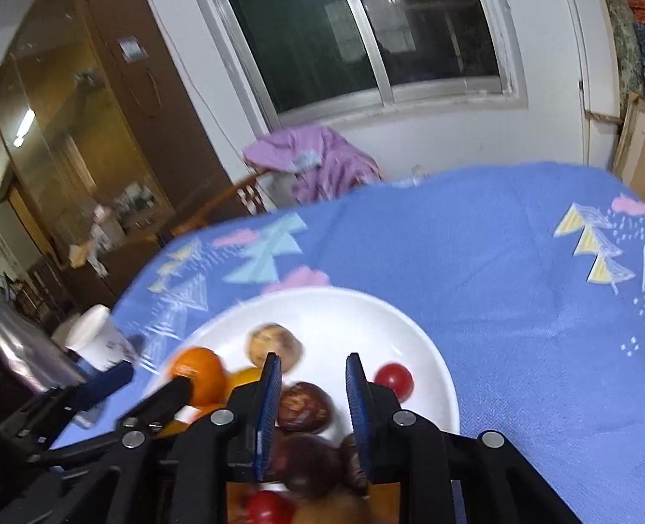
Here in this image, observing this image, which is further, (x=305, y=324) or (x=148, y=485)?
(x=305, y=324)

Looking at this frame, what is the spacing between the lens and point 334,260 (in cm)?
33.5

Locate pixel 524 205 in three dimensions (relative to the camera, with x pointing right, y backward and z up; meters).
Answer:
(0.253, -0.307, 0.076)

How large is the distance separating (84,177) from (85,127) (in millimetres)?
333

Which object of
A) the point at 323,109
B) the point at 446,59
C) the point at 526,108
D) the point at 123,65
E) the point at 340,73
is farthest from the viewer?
the point at 323,109

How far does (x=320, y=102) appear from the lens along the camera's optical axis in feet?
3.983

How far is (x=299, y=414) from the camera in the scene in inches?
6.93

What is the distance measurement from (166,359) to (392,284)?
10.43 inches

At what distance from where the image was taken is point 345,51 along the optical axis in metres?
1.037

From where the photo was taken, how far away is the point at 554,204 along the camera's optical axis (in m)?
0.289

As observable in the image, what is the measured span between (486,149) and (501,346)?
1108mm

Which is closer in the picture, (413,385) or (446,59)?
(413,385)

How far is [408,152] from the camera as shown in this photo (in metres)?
1.115

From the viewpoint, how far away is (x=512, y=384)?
0.166 m

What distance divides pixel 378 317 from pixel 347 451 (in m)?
0.103

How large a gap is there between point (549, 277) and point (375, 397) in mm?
240

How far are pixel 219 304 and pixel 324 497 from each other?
0.271 m

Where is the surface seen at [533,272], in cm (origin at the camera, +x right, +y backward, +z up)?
(20.1, -23.3, -0.5)

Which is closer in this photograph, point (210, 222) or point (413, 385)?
point (413, 385)

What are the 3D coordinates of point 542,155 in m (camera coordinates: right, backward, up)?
(0.926, -0.944, 0.470)

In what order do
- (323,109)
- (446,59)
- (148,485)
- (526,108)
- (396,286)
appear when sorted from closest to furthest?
1. (148,485)
2. (396,286)
3. (526,108)
4. (446,59)
5. (323,109)

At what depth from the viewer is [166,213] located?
3.409 feet

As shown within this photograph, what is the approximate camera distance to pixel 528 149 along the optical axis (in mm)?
952
